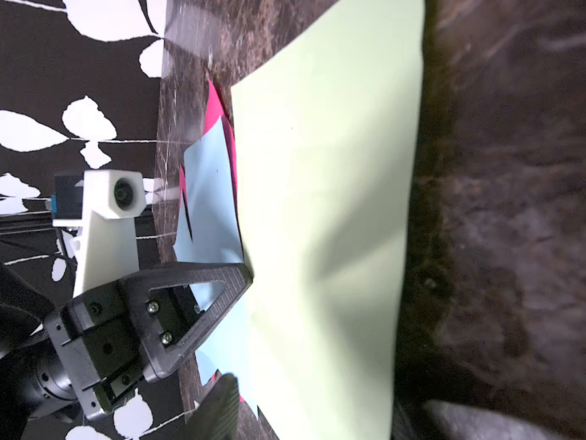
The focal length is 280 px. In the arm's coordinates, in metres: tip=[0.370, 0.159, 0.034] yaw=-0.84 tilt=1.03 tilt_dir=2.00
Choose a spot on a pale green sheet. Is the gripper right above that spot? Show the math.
Pale green sheet: pixel (326, 107)
Going straight down, the gripper lands at: (359, 357)
Gap right in the picture ≈ -0.023 m
Gap up in the picture ≈ 0.085 m
Picture right, in the arm's axes = (cos(yaw), sin(yaw)) = (cos(-0.84), sin(-0.84)) = (0.667, -0.745)
Picture up, in the arm's axes = (-sin(yaw), cos(yaw)) = (0.745, 0.667)
Move = gap right × picture right + gap up × picture up = -0.023 × (0.667, -0.745) + 0.085 × (0.745, 0.667) = (0.048, 0.074) m
Target = tip + move = (0.370, 0.159) + (0.048, 0.074) = (0.418, 0.233) m
Distance to move = √(0.048² + 0.074²) = 0.088 m
Lined up (within 0.02 m)? 0.088 ≥ 0.02, so no
